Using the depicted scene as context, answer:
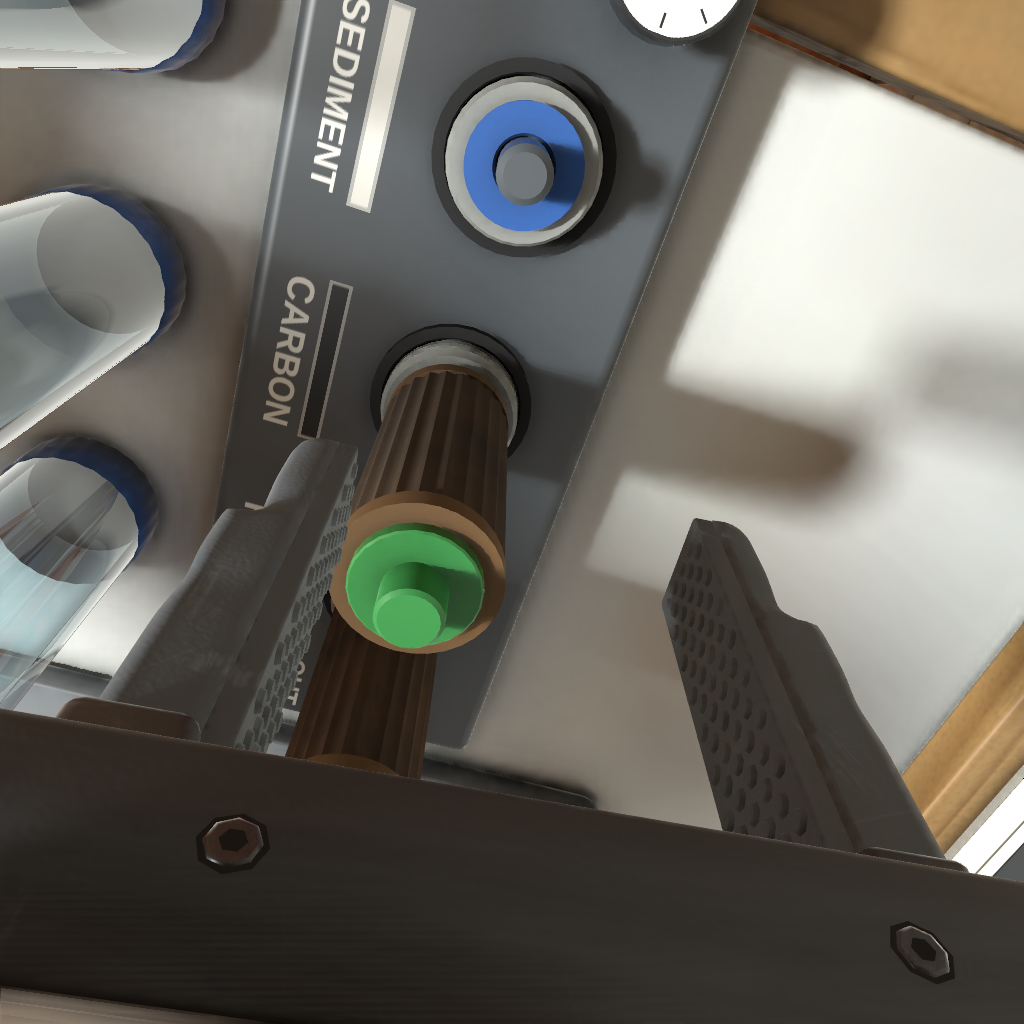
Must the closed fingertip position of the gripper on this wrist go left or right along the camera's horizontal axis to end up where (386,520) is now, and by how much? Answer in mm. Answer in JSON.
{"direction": "left", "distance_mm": 29}

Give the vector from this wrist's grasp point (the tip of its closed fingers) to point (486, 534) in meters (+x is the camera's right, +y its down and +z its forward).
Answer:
(-0.007, 0.002, 0.036)

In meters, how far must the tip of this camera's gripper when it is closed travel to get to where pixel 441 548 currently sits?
0.038

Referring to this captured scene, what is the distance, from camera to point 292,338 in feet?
0.950

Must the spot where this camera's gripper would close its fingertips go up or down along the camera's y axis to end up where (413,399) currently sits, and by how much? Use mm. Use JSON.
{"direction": "up", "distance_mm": 37}

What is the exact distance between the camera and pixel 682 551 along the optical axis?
0.153 metres

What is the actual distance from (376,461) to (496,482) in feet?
0.105

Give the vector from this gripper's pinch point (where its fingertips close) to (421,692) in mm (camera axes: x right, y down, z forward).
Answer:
(-31, 56, 117)

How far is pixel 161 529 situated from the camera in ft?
1.183

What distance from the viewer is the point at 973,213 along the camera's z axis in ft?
0.978

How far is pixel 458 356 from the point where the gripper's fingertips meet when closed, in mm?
137

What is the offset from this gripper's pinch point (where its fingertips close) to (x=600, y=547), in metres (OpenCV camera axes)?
(0.038, 0.013, 0.211)

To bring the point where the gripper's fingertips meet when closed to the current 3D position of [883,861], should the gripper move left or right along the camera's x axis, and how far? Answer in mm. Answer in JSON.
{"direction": "right", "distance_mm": 30}

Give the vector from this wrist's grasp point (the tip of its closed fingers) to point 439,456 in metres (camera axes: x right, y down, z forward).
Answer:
(-0.019, -0.017, 0.058)

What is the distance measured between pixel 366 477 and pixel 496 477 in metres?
0.034

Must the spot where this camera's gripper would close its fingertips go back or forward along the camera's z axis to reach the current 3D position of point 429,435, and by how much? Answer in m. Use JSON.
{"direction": "forward", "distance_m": 0.068}

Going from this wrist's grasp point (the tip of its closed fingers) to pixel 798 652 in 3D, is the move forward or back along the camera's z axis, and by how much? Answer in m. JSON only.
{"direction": "back", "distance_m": 0.036}

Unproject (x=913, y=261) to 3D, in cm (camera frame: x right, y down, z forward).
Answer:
(14.8, -9.3, 30.6)

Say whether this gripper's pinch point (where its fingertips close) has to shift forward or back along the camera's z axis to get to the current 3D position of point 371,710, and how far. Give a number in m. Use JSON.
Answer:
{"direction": "forward", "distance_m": 0.093}

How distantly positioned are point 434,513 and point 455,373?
0.094 m
